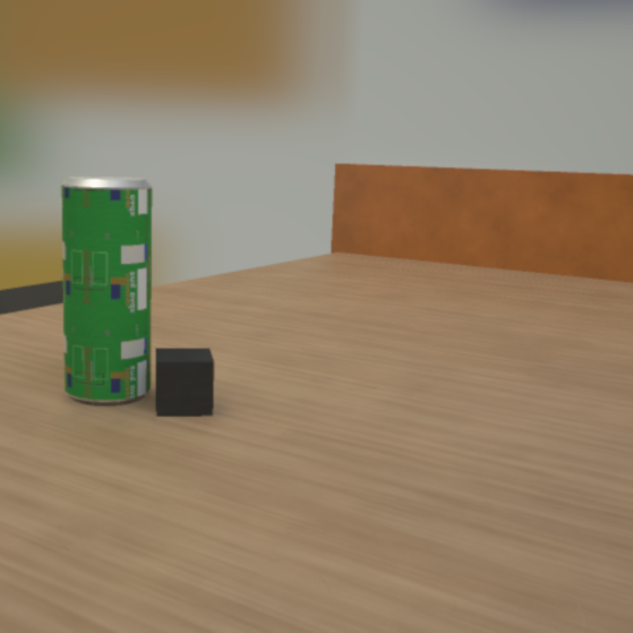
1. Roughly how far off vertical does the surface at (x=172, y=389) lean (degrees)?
~0°.
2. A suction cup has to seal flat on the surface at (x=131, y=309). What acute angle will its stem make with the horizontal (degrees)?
~0°.
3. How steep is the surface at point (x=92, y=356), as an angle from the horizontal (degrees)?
~90°.
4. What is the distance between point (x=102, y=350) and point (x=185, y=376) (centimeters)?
~5.2 cm.
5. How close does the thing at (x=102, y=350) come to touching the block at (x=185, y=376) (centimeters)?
~0.4 cm.
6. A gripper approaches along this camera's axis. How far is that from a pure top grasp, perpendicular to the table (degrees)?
~79°.
